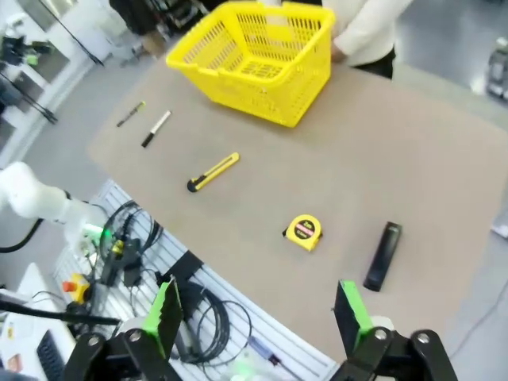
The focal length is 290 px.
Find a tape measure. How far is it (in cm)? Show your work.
Pixel: (304, 230)
Edge pixels: (296, 243), (313, 217)
Apparent span = √((313 − 296)² + (243 − 217)²) = 31 px
Physical span ≈ 5.8 cm
Depth = focal length × physical span ÷ apparent span = 290 × 5.8 ÷ 31 = 54.3 cm
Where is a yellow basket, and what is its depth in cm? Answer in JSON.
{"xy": [256, 57], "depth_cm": 78.0}
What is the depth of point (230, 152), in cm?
68.6
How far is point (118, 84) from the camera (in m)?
2.84
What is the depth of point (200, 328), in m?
0.68
